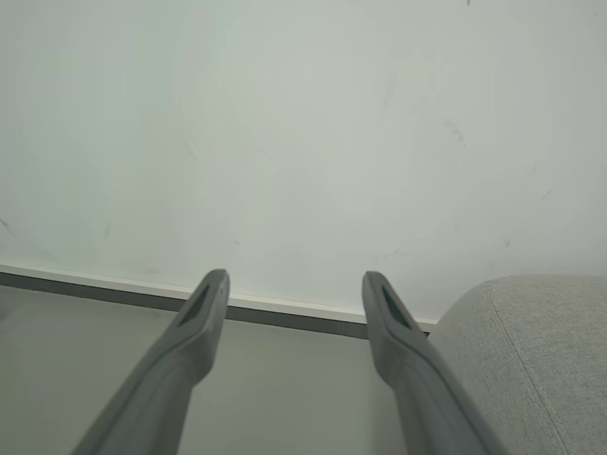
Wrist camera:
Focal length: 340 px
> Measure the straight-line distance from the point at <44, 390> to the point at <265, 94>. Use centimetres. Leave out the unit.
63.3
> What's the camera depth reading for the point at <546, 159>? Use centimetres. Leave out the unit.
50.9
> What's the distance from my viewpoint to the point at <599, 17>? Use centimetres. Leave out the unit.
43.0
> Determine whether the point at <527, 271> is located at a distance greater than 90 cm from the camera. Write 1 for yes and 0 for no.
0
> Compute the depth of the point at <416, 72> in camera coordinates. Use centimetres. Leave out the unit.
49.4
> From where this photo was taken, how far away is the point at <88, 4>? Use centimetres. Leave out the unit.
52.7
